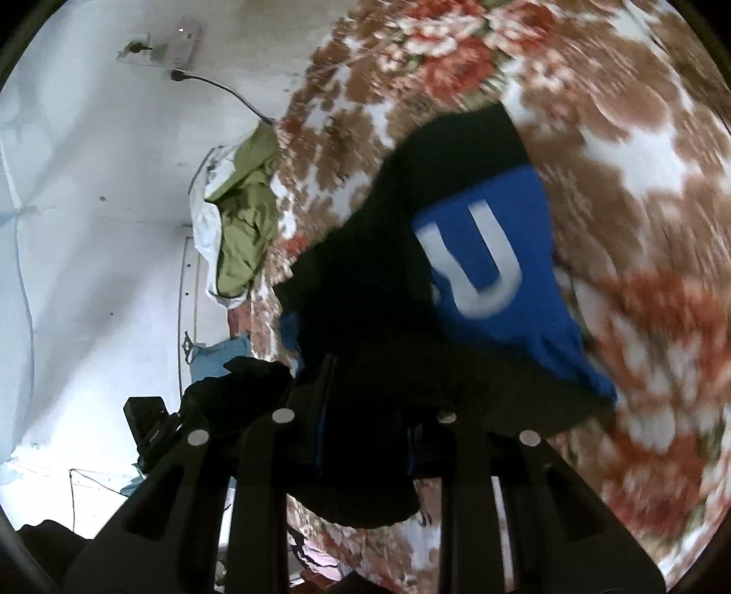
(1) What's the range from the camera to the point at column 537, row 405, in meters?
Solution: 0.180 meters, roughly.
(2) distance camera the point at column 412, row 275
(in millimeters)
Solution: The camera is 292 millimeters from the point at column 412, row 275.
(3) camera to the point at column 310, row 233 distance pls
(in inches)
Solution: The camera is 23.5 inches from the point at column 310, row 233.
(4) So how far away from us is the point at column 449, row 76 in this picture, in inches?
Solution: 12.6 inches from the camera.
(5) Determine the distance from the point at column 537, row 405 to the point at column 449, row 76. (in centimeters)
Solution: 44.8 centimeters
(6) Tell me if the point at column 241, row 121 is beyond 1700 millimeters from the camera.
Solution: no
